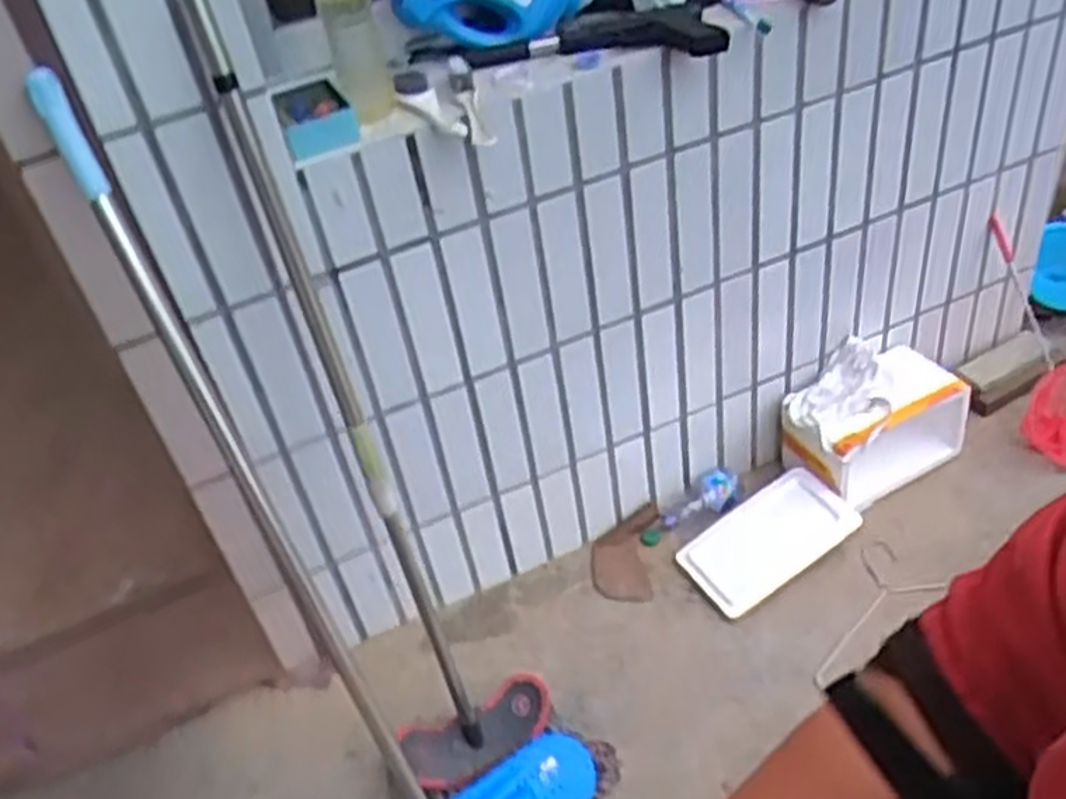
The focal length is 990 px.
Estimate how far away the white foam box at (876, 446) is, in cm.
166.7
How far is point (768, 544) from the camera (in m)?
1.619
